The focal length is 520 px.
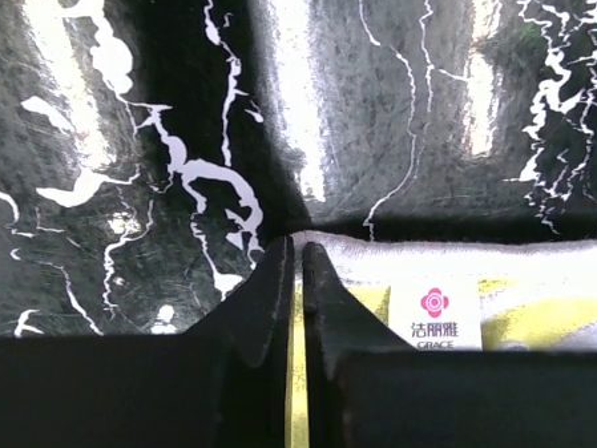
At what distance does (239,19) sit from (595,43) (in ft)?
0.317

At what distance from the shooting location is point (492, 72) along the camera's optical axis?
0.442 ft

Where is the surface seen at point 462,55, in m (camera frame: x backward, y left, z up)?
(-0.130, -0.042, 0.044)

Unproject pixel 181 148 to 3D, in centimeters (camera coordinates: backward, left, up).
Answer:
(-12.9, 2.9, 1.9)

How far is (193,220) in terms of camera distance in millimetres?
141

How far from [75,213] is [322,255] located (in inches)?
2.52

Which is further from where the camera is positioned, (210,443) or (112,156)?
(112,156)

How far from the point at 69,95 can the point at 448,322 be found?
124 mm

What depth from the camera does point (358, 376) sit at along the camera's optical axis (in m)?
0.034

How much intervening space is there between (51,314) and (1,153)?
5.1 centimetres

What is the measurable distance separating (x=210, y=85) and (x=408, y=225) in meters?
0.074

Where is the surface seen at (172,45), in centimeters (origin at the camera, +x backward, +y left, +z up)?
(-11.5, 2.8, 4.0)

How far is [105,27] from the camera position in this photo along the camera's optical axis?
110mm

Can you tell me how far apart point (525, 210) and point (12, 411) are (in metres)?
0.161

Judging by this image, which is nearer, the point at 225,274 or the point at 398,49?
the point at 398,49

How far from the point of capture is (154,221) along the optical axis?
139 mm

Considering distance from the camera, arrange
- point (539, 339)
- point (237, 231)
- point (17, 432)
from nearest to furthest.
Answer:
point (17, 432) → point (237, 231) → point (539, 339)

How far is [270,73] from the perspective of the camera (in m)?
0.123

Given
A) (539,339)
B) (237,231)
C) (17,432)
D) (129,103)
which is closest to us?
(17,432)

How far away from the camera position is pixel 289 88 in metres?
0.126

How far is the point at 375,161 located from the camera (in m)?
0.143

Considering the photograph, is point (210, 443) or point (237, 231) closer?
point (210, 443)

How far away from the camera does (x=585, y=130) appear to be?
15.2cm
